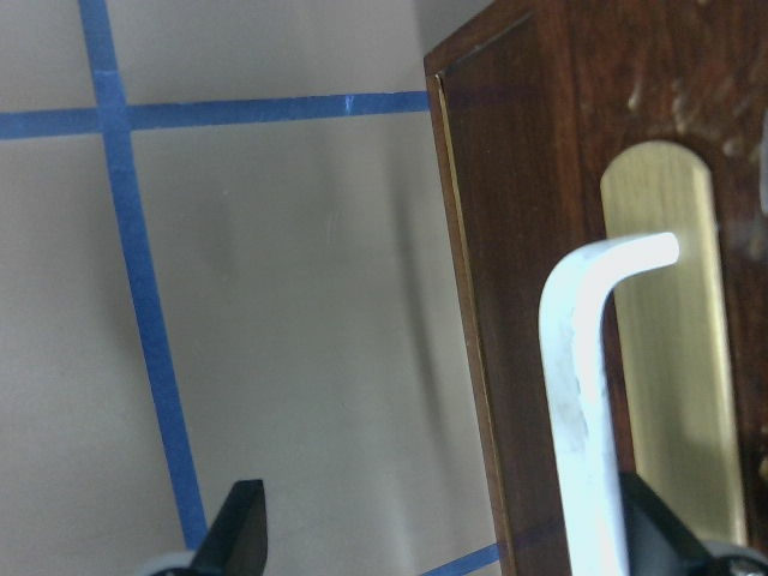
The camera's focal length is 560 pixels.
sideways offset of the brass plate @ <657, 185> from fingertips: right by 6 centimeters
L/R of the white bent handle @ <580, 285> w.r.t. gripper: right
